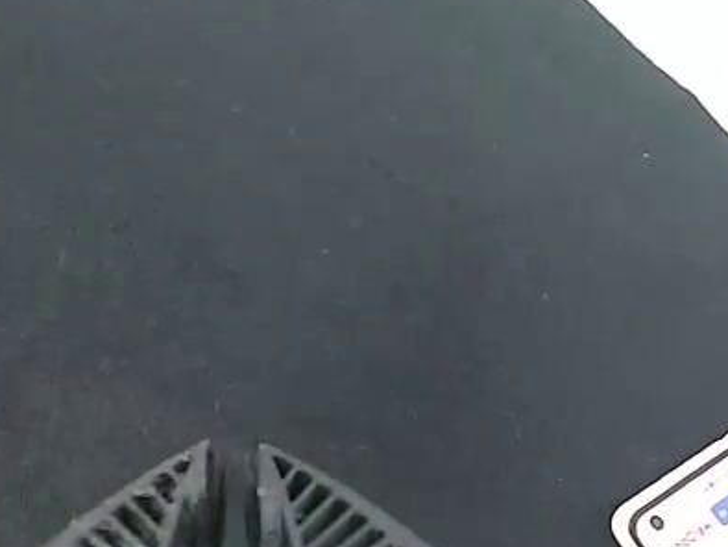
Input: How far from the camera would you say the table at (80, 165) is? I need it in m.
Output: 0.320 meters
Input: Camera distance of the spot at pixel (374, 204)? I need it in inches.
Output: 13.4 inches
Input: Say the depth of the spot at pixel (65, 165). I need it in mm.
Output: 318 millimeters
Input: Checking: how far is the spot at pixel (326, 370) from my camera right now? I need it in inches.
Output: 11.7 inches
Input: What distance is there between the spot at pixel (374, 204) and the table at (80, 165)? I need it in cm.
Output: 11.7 centimeters
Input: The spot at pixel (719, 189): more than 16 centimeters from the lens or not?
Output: yes
